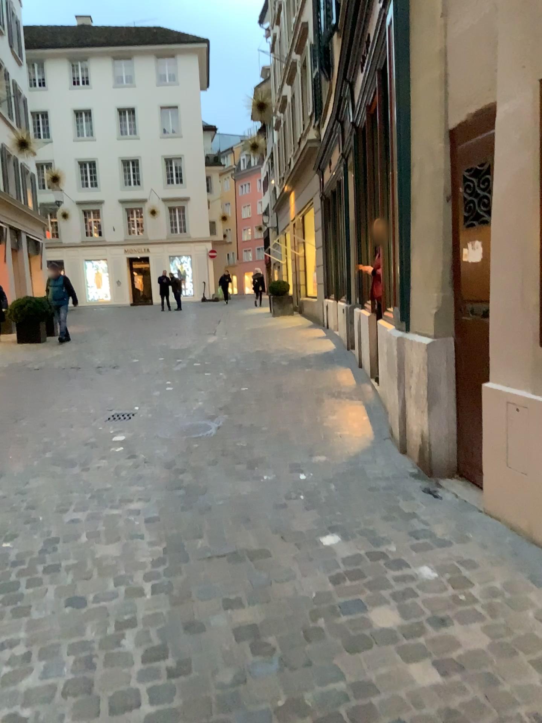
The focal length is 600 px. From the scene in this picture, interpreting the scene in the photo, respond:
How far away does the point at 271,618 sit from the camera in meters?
2.20

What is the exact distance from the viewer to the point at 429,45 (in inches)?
132

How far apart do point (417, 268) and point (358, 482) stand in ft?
4.45

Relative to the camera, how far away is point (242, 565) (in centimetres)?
263

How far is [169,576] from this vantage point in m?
2.59

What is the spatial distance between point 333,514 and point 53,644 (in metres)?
1.48

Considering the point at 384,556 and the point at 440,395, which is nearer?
the point at 384,556

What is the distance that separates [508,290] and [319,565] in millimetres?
1437

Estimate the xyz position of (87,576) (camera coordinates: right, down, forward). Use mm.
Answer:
(-802, 979, 2643)

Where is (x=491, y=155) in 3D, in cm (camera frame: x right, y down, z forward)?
(106, -95, 288)

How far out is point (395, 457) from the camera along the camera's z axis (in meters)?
4.01

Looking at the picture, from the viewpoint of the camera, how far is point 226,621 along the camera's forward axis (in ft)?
7.26

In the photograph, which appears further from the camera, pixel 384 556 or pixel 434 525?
pixel 434 525

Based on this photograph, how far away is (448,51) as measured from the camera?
3.14 meters

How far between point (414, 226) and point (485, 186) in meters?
0.66

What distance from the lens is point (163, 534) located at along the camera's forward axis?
120 inches

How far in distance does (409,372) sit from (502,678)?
2.22 meters

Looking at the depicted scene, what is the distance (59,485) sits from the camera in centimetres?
393

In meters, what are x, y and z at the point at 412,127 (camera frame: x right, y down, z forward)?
(0.84, -1.34, 3.56)

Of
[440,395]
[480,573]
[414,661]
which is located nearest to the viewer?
[414,661]

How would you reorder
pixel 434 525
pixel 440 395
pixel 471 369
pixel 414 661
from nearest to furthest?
pixel 414 661
pixel 434 525
pixel 471 369
pixel 440 395

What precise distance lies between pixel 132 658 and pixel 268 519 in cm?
118
